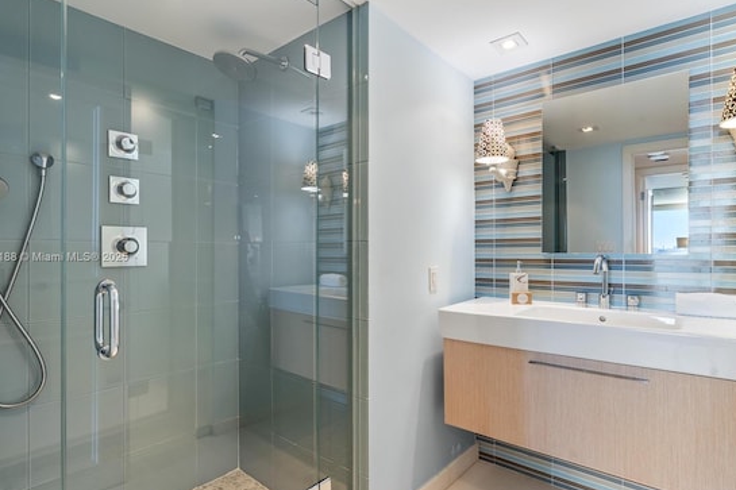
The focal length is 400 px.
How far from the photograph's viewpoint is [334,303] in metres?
1.73

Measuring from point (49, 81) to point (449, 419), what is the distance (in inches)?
83.2

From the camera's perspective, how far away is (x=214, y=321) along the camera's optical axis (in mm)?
1919

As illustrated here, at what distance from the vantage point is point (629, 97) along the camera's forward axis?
6.24ft

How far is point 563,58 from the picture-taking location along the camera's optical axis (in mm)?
2089

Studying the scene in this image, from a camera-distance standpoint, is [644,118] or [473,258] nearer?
[644,118]

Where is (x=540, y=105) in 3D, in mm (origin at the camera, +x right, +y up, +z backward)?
(950, 758, -2162)

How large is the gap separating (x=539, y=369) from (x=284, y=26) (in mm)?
1760

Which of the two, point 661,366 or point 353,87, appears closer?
point 661,366

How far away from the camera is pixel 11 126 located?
1.45 m

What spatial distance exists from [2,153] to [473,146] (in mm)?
2144

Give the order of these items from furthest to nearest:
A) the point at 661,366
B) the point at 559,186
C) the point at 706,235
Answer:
the point at 559,186, the point at 706,235, the point at 661,366

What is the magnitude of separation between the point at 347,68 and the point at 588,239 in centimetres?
145

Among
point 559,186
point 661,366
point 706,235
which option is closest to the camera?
point 661,366

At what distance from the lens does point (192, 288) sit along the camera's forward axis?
6.22 feet

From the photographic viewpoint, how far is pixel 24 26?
4.78 ft

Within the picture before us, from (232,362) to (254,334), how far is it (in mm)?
184

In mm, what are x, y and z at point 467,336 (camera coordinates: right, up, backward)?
(472, -433, -1836)

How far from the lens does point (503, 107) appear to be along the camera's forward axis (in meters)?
2.30

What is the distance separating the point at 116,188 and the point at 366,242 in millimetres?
997

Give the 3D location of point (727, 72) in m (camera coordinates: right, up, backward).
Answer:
(1.54, 0.74, -1.66)

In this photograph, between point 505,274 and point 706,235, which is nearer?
point 706,235

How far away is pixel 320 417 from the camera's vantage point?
5.61ft
